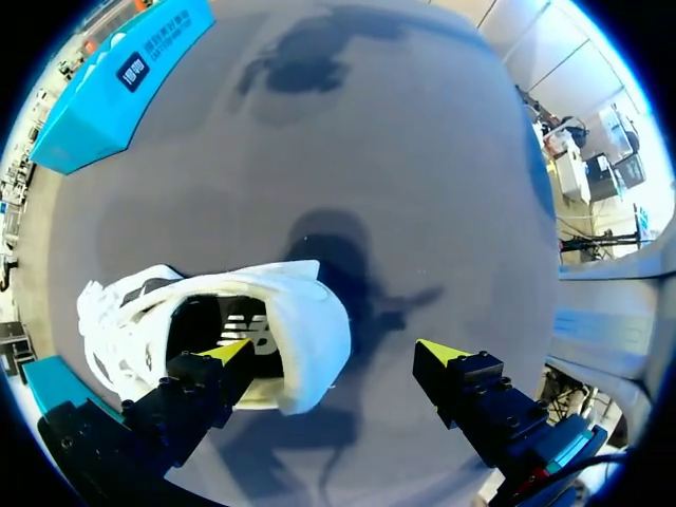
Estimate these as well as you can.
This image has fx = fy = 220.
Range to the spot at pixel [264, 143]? about 192 millimetres
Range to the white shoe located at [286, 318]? about 80 millimetres
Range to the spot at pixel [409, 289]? about 190 millimetres
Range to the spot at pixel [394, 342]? about 186 millimetres
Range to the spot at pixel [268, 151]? about 192 millimetres
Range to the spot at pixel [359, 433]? about 177 millimetres
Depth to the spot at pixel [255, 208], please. about 187 millimetres
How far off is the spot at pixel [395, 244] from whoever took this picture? about 192 millimetres
